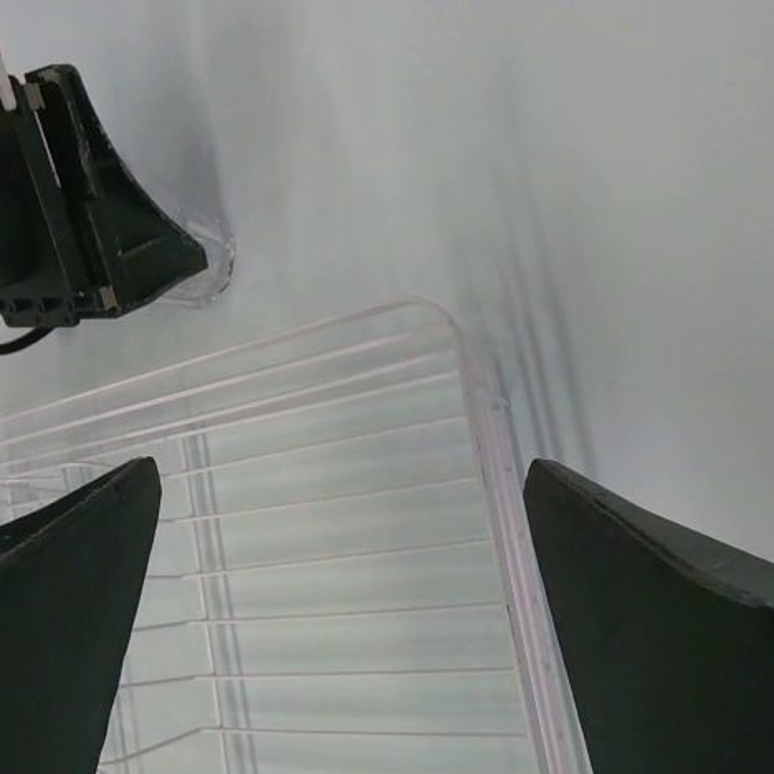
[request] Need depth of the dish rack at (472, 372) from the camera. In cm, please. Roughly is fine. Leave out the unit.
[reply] 33
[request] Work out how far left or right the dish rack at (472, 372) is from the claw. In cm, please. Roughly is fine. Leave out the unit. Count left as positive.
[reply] -6
